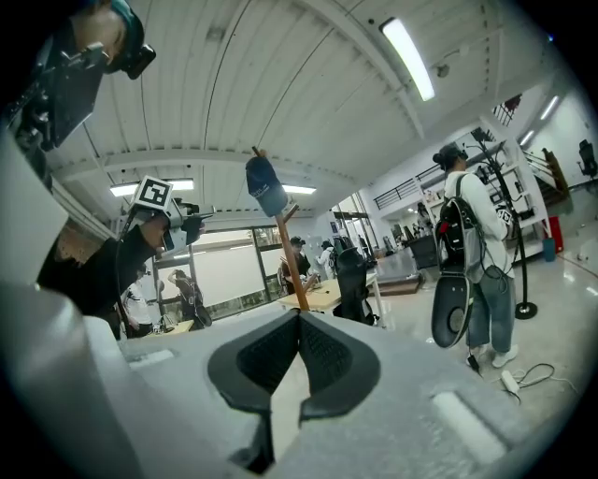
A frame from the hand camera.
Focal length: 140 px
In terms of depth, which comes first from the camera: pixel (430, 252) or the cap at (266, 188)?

the cap at (266, 188)

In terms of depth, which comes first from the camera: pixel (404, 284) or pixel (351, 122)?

pixel (351, 122)

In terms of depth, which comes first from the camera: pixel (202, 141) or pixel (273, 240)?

pixel (202, 141)

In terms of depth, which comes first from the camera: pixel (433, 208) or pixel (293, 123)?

pixel (293, 123)

